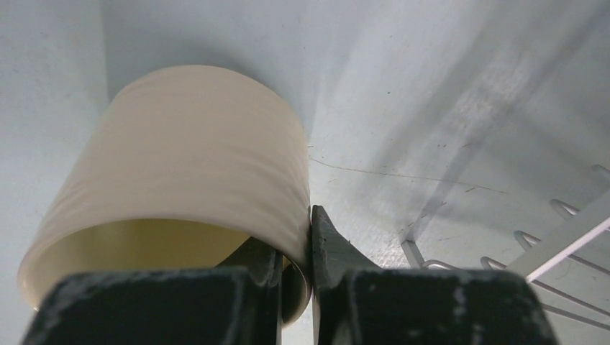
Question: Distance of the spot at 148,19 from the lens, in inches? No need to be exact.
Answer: It's about 5 inches away.

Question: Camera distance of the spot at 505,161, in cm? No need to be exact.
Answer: Depth: 20 centimeters.

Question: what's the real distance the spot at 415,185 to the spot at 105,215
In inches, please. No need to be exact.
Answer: I get 7 inches.

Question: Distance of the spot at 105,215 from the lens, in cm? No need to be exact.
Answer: Around 8 centimeters.

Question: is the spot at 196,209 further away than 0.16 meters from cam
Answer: no

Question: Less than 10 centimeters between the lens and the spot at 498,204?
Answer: no

